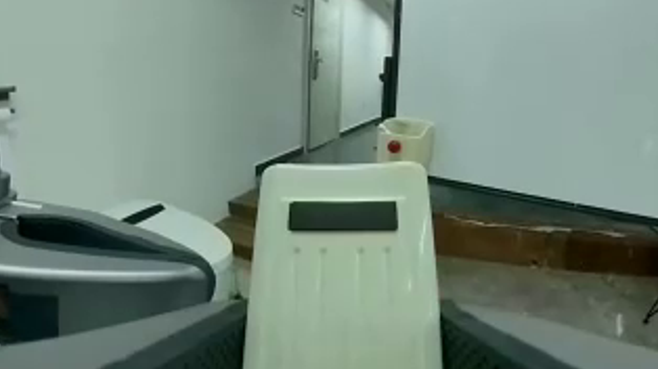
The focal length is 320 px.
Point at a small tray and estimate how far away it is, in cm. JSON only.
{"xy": [401, 135], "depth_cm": 83.5}
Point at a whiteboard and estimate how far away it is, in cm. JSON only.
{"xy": [617, 28], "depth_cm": 54.3}
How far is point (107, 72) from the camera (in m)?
1.358
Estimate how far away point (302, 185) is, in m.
0.095
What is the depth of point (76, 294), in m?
0.082
